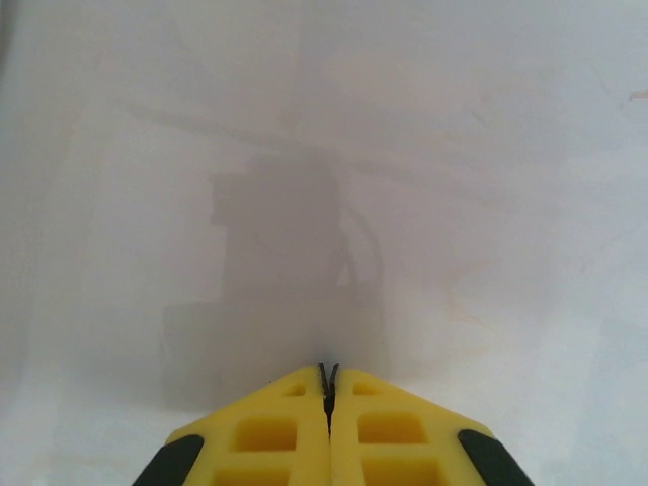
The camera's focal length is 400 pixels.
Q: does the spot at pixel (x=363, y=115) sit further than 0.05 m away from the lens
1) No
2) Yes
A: 2) Yes
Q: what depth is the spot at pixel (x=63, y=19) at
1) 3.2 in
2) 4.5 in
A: 1) 3.2 in
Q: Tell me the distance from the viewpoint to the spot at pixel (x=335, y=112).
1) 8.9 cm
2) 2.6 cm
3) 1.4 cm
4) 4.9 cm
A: 1) 8.9 cm
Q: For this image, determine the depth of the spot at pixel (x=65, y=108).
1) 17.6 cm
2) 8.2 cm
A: 2) 8.2 cm
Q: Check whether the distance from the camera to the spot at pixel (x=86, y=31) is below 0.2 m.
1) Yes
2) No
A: 1) Yes
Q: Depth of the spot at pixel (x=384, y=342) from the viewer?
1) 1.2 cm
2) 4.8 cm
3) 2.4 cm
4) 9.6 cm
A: 4) 9.6 cm
